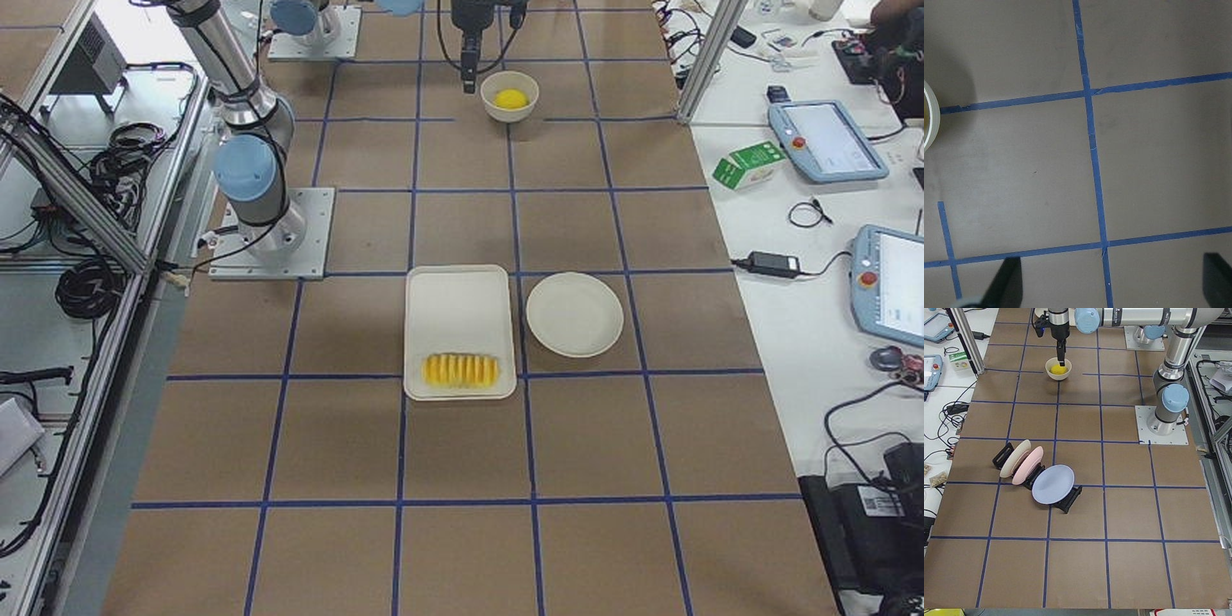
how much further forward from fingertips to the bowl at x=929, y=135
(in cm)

22.5 cm

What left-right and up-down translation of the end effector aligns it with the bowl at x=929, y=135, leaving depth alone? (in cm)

left: 21.6 cm and up: 5.9 cm

